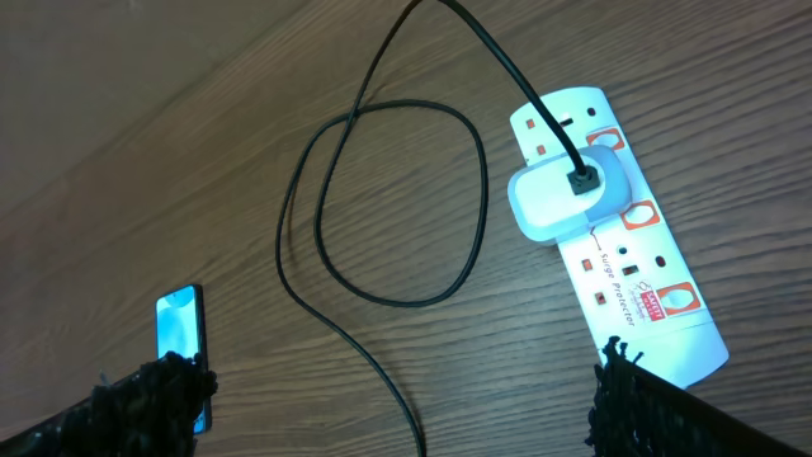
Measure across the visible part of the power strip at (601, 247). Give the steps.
Physical span ≈ 6.5 cm
Edges: (566, 264), (664, 218)
Apparent span = √((664 − 566)² + (264 − 218)²) = 108 px
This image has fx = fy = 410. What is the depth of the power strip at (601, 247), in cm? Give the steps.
Distance = focal length × physical span ÷ apparent span = 410 × 6.5 ÷ 108 = 24.7 cm
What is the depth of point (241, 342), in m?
0.43
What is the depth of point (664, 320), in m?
0.24
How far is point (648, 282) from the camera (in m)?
0.25
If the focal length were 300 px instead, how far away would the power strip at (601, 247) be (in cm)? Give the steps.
Distance = focal length × physical span ÷ apparent span = 300 × 6.5 ÷ 108 = 18.1 cm
